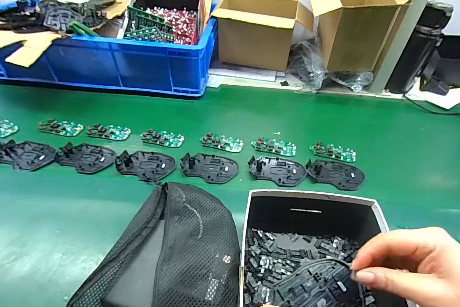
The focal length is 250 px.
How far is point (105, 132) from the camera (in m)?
0.589
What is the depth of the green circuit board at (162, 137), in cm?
58.5
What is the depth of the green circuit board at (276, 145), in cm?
58.1
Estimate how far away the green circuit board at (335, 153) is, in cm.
57.6
